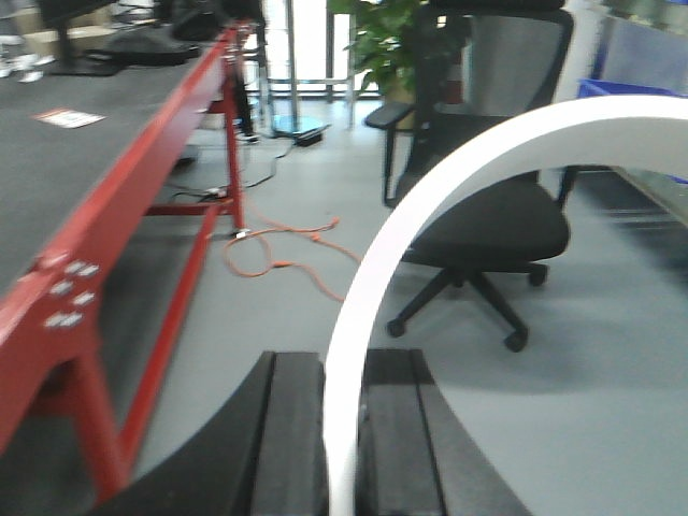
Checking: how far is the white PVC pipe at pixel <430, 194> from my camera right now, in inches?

4.4 in, roughly.

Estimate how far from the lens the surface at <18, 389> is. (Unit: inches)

It's roughly 23.1 in from the lens.

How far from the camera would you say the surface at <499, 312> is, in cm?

Maybe 170.6 cm.

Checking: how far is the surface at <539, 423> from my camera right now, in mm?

The depth is 1432 mm.

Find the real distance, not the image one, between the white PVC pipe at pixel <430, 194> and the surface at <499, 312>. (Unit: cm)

The distance is about 169.6 cm.

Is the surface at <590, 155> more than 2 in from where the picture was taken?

yes

